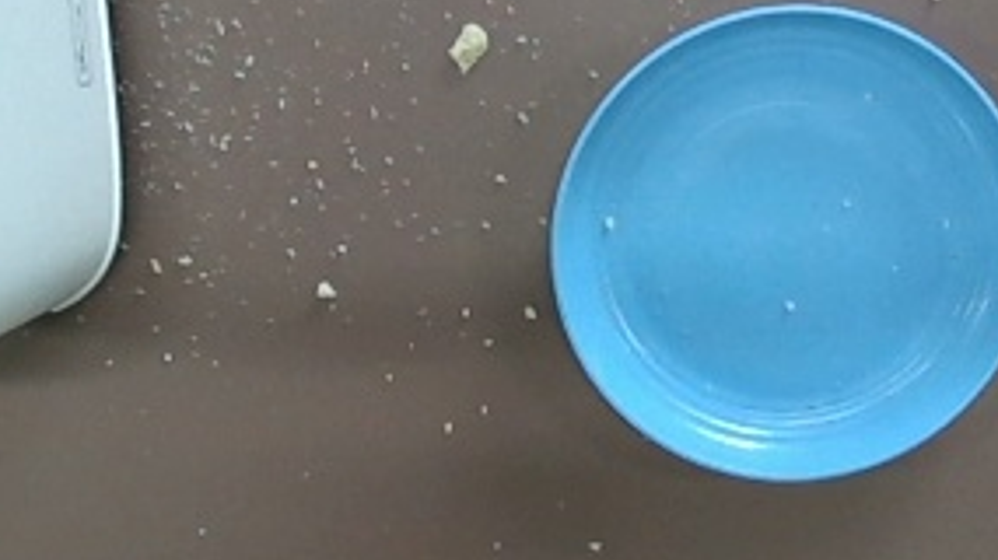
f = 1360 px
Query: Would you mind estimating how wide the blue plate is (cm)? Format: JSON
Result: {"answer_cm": 19.7}
